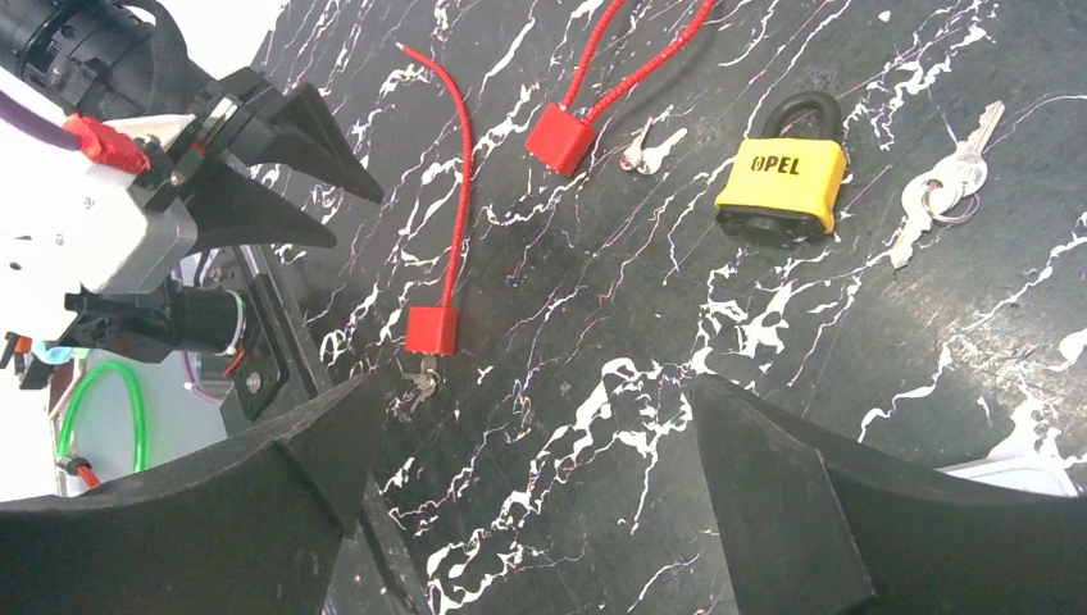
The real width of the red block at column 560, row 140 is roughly 1.4in.
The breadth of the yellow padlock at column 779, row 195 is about 1.8in.
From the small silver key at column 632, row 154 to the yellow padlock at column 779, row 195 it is 4.0in.
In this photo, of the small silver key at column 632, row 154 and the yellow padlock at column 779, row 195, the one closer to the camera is the yellow padlock.
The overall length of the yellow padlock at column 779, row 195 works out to 2.7in.
